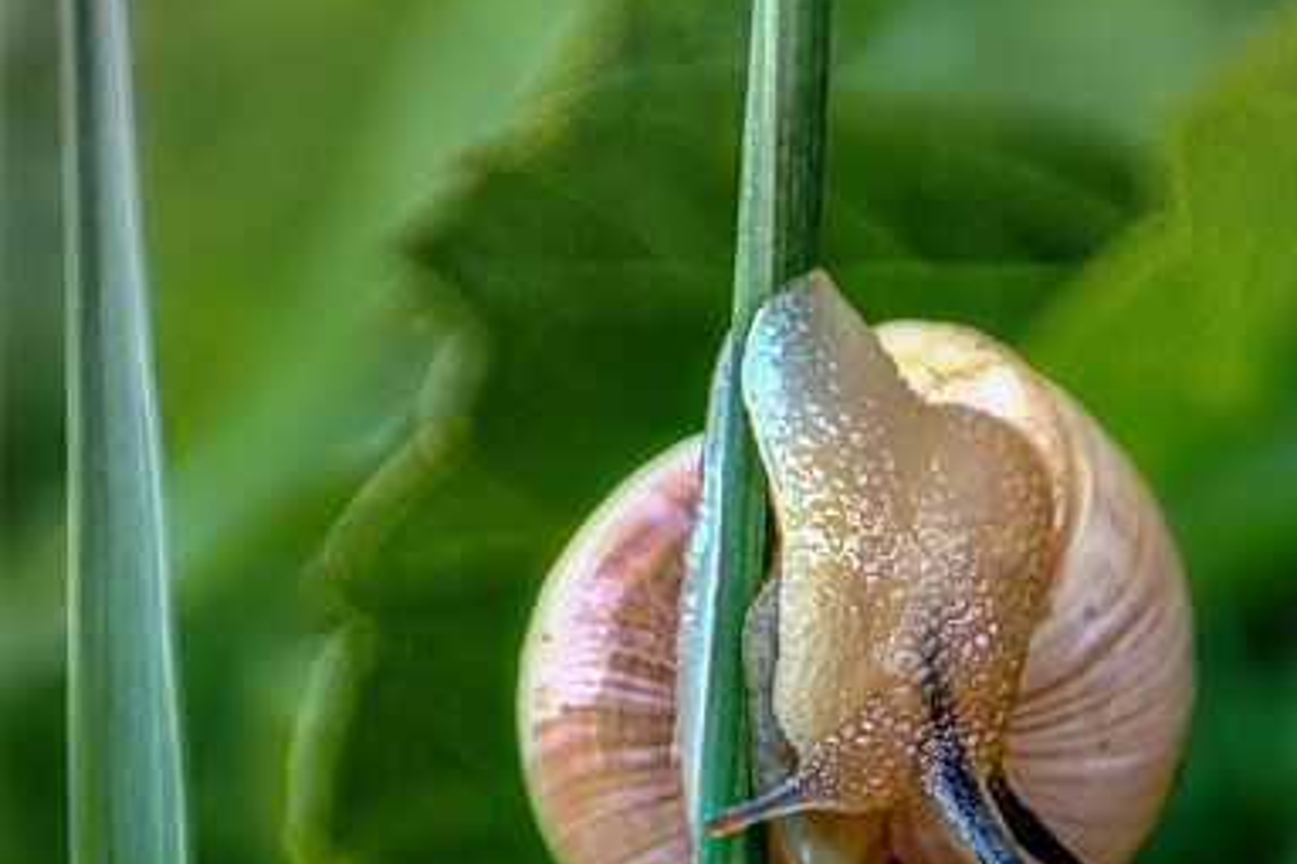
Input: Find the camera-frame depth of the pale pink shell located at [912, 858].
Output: The scene depth at the pale pink shell located at [912, 858] is 97 mm.
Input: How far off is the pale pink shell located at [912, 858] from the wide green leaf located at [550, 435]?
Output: The vector from the wide green leaf located at [550, 435] to the pale pink shell located at [912, 858] has a length of 15 mm.
